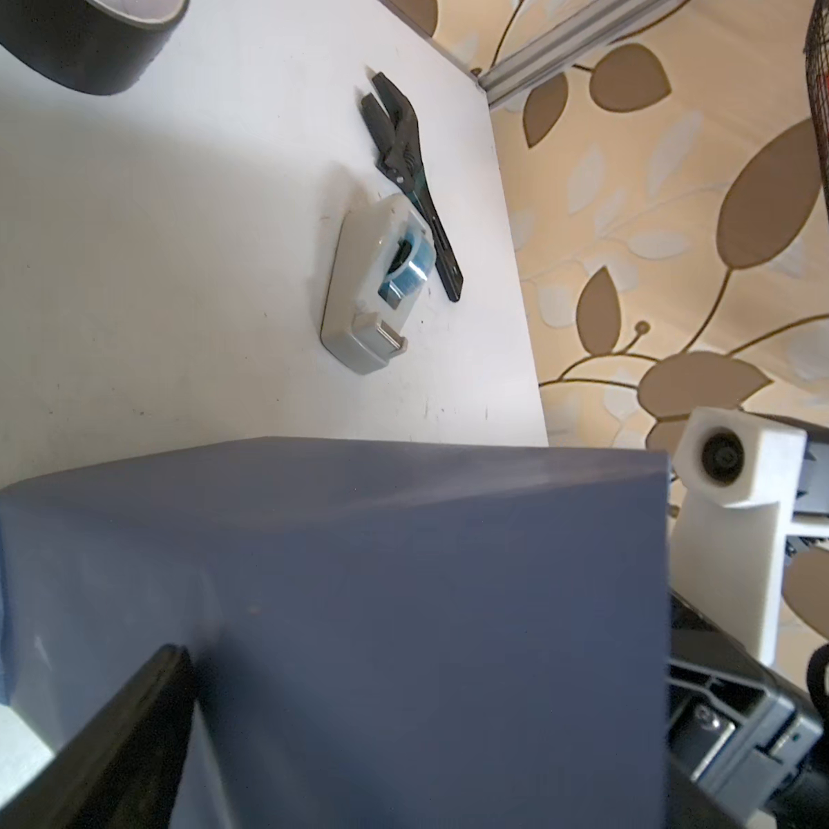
1. how far sideways is the black tape roll at <89, 44> from the tool tip
No need to be exact. Don't use digits.
Left one hundred sixteen millimetres.
2. how far ahead of the gripper tips is the black tape roll at <89, 44> along its axis
No need to be exact. Don't use digits.
One hundred seventy-nine millimetres.
3. In the wrist camera's image, what's the vertical gap between the black tape roll at <89, 44> and the gripper's pointing direction? No need to be exact. Don't use digits.
Up one hundred thirty-one millimetres.
